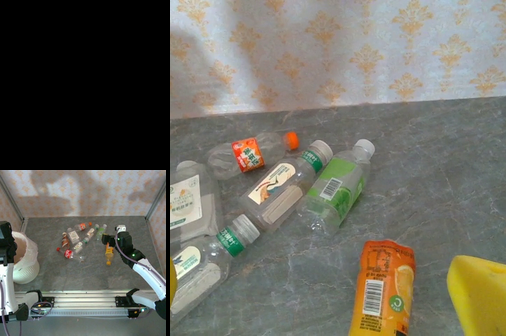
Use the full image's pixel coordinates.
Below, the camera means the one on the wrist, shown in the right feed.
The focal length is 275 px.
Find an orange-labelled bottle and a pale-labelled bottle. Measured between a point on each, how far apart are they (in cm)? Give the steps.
Orange-labelled bottle: at (381, 287), depth ≈ 27.7 cm
Pale-labelled bottle: at (283, 190), depth ≈ 38.2 cm
Gap across the image ≈ 14.2 cm
Depth gap = 38.2 - 27.7 = 10.5 cm
Straight-line distance = √(gap across the image² + depth gap²) = √(14.2² + 10.5²) = 17.7 cm
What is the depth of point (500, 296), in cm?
7.0
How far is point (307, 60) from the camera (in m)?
0.507
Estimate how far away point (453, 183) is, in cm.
40.8
